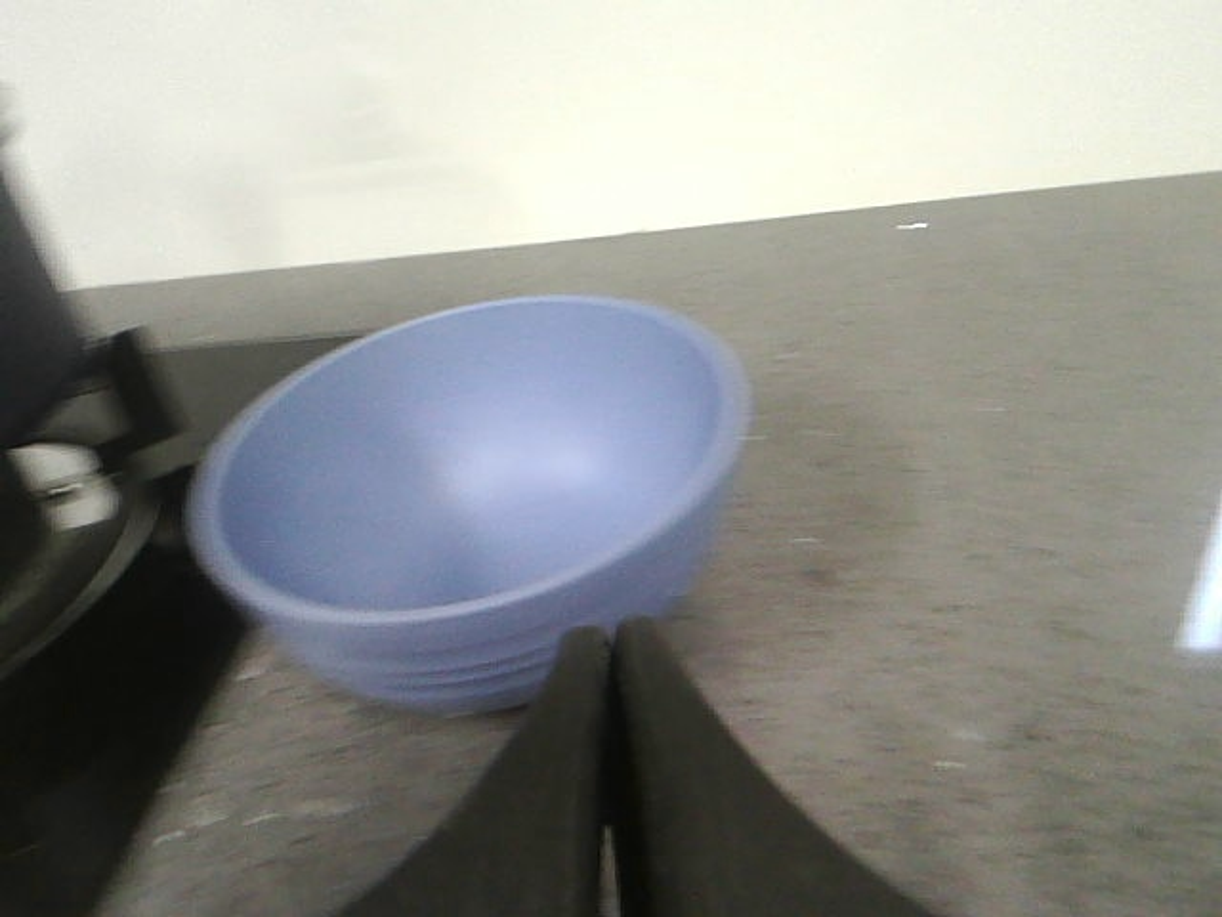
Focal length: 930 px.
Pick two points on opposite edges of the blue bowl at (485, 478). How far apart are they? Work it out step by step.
True span ≈ 14.2 cm
Opposite edges: (239, 604), (737, 367)
Span in pixels = sqrt((737 - 239)^2 + (604 - 367)^2) = 552 px
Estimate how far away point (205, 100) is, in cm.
52.8
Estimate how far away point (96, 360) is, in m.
0.35
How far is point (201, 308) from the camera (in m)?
0.54
